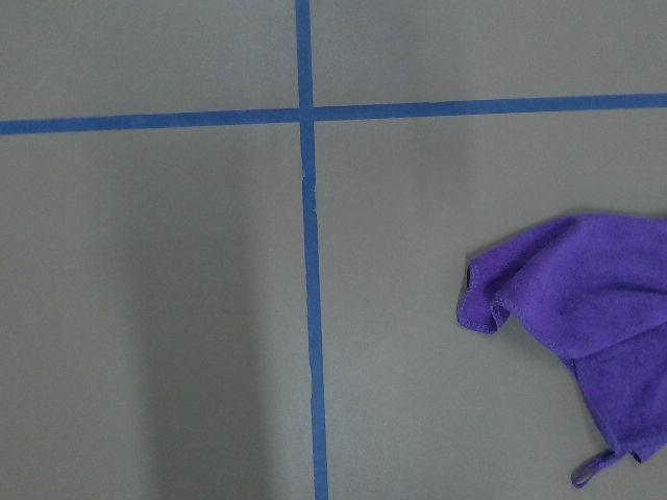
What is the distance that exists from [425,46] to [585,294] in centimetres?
20.7

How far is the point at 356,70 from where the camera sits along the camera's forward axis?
339 mm

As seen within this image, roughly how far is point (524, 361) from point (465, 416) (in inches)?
2.30

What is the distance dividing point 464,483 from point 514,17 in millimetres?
337

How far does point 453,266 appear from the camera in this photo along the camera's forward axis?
34.7 centimetres

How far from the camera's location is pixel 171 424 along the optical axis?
350mm

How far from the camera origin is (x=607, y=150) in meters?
0.343

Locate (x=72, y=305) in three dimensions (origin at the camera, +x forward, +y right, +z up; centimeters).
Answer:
(34.6, -18.9, -4.1)

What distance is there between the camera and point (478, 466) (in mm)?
352

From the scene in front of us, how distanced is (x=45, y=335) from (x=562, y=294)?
370 millimetres

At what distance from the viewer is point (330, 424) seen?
0.350 meters

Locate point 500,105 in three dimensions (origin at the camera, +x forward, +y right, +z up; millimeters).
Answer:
(340, 117, 101)

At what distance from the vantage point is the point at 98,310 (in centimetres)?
34.6

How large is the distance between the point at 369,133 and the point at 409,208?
60 mm

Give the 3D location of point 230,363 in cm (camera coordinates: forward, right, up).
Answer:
(34.8, -7.5, -8.3)

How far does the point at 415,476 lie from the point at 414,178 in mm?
217

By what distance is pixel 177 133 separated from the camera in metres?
0.341

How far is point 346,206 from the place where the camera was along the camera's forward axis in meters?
0.343
